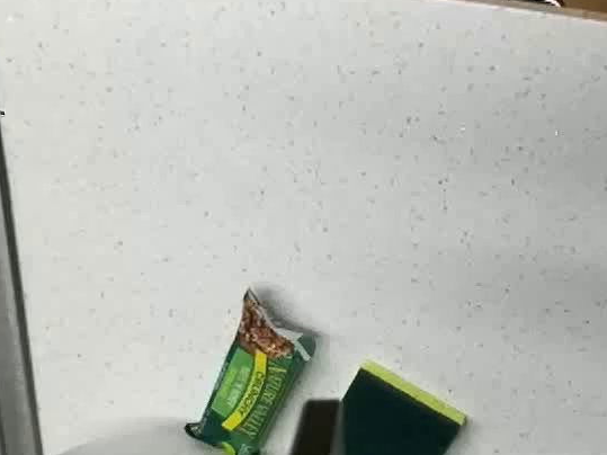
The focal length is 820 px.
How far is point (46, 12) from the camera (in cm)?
45.0
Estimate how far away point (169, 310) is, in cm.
51.9
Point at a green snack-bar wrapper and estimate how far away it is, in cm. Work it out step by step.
Position in the image: (269, 354)
Endpoints: (222, 366), (285, 396)
Apparent span = sqrt((285 - 222)**2 + (396 - 366)**2) = 70 px
Actual span ~ 4.3 cm
Distance from the camera = focal length * actual span / apparent span = 820 * 4.3 / 70 = 50.4 cm
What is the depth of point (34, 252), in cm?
52.5
